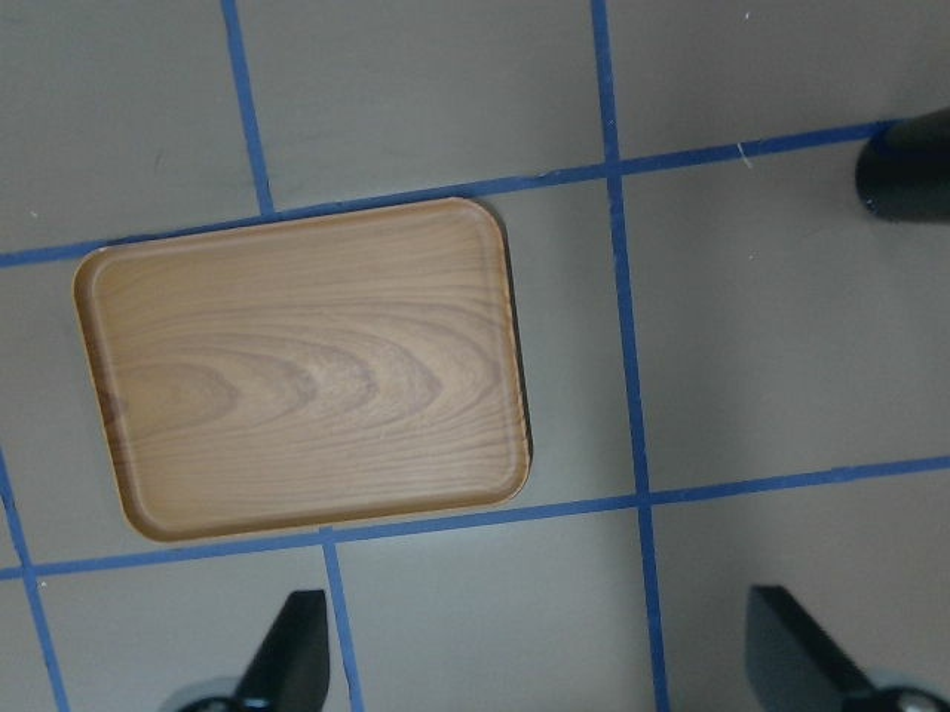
The three-part move needed to put the fingertips on the tray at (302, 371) is 145 mm left, 9 mm up and 345 mm forward.
